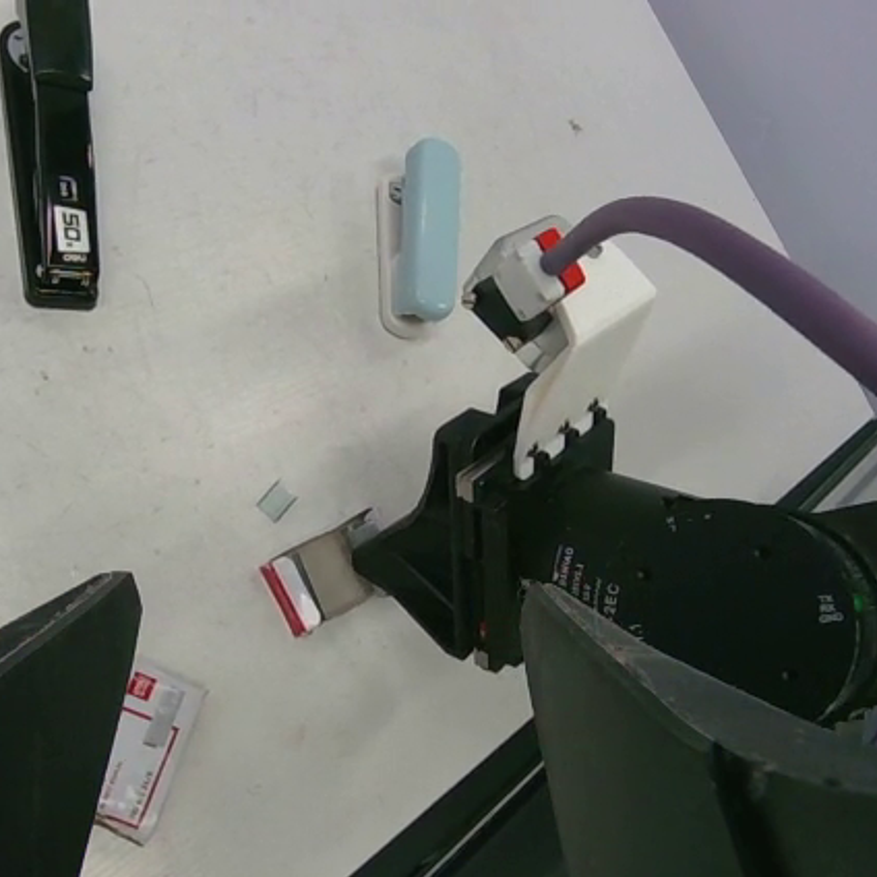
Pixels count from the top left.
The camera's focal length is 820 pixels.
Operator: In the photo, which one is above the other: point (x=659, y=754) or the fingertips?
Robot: The fingertips appear above point (x=659, y=754) in the photo.
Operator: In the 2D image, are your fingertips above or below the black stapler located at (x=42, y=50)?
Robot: The fingertips appear below the black stapler located at (x=42, y=50) in the 2D image.
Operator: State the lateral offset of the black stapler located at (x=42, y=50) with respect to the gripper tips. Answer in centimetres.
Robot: Just about 13 cm left.
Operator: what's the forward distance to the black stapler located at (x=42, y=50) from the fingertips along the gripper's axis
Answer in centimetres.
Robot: Around 28 cm forward.
